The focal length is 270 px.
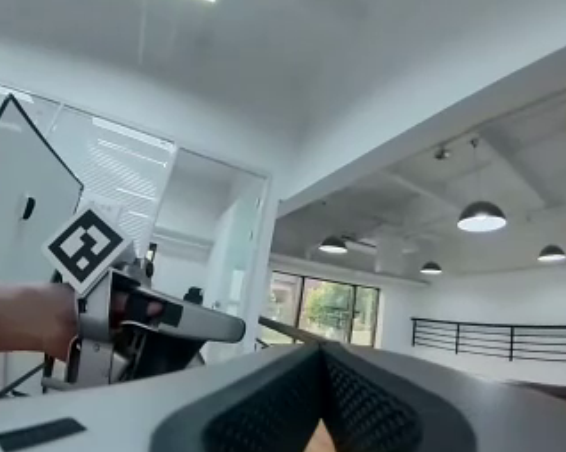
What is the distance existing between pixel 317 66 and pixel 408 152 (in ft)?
5.543

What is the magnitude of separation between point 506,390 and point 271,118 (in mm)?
2902

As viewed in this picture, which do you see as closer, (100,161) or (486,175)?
(100,161)

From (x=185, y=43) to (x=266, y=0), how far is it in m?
0.934

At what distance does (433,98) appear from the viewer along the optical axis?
112.4cm

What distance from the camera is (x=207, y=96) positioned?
2.489 meters

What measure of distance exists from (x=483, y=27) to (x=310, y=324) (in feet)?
19.983

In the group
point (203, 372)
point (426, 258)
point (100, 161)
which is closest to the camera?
point (203, 372)

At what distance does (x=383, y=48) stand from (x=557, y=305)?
216.89 inches

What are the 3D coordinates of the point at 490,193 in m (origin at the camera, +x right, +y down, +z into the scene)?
(3.479, -0.539, 3.705)

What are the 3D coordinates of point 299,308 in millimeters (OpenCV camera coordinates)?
(356, 1888, 6011)

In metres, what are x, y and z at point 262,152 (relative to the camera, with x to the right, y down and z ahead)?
(-0.211, -0.725, 2.608)

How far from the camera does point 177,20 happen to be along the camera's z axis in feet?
6.915

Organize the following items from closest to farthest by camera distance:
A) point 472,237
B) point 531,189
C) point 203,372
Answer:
point 203,372
point 531,189
point 472,237

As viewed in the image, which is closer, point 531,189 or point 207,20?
point 207,20

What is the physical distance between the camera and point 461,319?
201.58 inches

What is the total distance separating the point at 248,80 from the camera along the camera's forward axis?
268.3 cm

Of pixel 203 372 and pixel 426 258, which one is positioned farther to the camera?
pixel 426 258

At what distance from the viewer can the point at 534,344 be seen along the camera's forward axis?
3.576 m

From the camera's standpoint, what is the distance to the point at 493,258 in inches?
177.71

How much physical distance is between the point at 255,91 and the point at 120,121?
4.473 ft

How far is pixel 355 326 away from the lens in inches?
247.78

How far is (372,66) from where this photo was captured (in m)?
1.767
